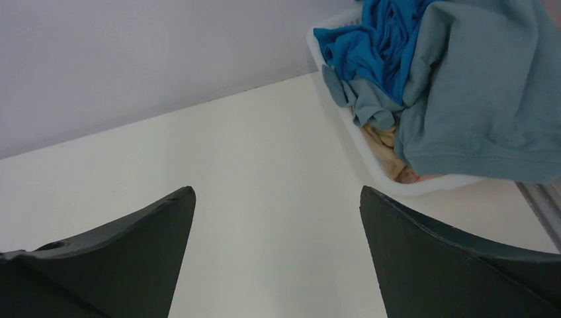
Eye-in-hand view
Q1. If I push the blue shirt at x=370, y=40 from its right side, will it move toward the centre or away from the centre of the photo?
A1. toward the centre

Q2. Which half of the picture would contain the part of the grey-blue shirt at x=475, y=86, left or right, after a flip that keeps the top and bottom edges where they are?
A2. left

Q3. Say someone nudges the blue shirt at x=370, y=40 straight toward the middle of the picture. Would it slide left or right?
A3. left

